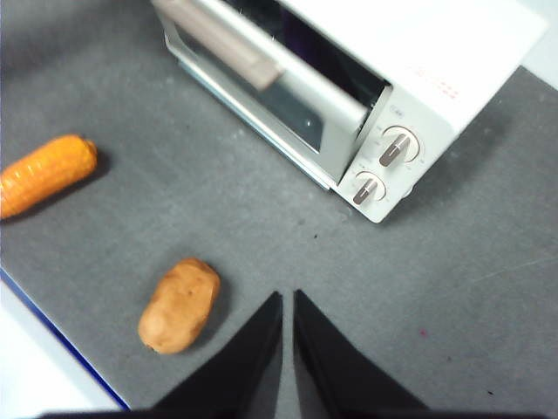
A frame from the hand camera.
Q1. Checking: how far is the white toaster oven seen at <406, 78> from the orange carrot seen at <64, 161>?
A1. 34.9 centimetres

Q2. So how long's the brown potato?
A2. 8.8 centimetres

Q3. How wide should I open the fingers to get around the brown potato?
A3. 5.4 centimetres

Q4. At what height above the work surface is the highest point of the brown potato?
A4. 5.5 centimetres

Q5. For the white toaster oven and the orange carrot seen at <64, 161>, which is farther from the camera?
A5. the orange carrot

